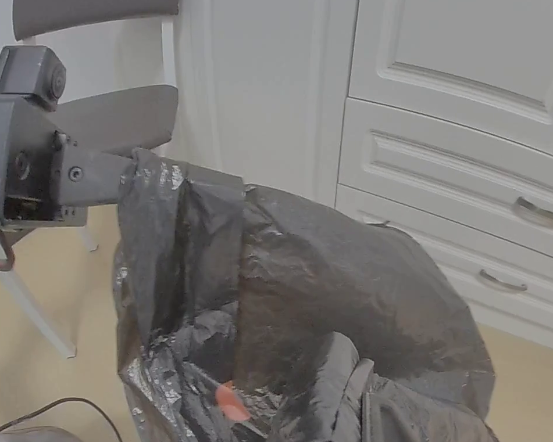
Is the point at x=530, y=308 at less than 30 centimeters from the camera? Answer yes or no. No.
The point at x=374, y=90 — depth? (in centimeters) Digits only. 48.3
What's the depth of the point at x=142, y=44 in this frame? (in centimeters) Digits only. 75.6
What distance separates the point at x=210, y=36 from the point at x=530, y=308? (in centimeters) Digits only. 92.6
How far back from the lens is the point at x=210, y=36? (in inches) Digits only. 24.7
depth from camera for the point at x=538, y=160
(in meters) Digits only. 0.359
